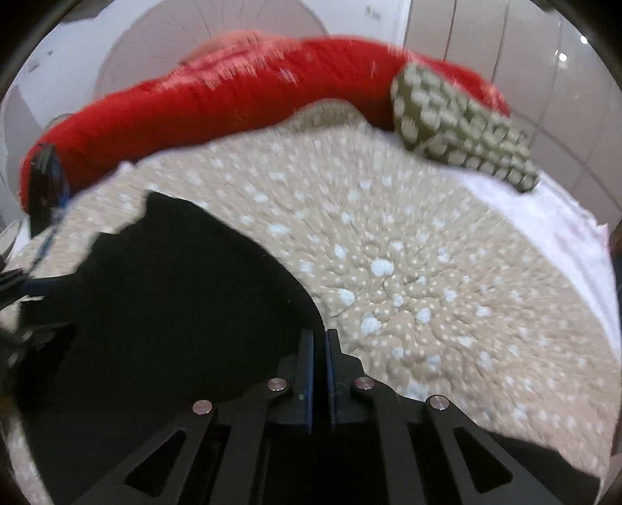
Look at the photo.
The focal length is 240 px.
| the spot at (295, 168) camera distance | 280 millimetres. |
| depth order the spot at (308, 138) vs the spot at (287, 261) - farther | The spot at (308, 138). |
| the spot at (500, 313) observed depth | 164 millimetres. |
| the spot at (231, 207) depth from viewpoint | 225 millimetres. |
| the spot at (302, 373) depth value | 88 millimetres. |
| distance camera to the spot at (213, 84) | 276 millimetres. |
| real distance the spot at (213, 84) to the spot at (231, 207) | 266 millimetres. |
